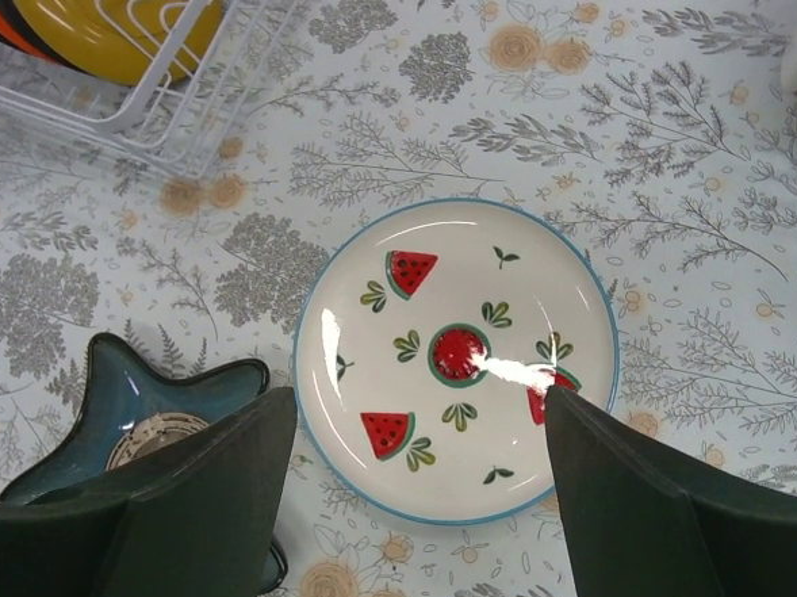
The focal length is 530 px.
Operator: Tell me whether the jaws would still fall short of the yellow plate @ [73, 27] once pushed 20 cm along their axis. Yes or no?
Robot: yes
Operator: I need to line up with the dish rack @ [169, 125]. How far sideways?
Robot: 19.7 cm left
Operator: Which side would I find the yellow plate on relative to my fingers, left or right?
Robot: left
Operator: Ignoring left-right and up-down, how far ahead of the fingers along the tool axis is the dish rack @ [169, 125]?
Robot: approximately 30.2 cm
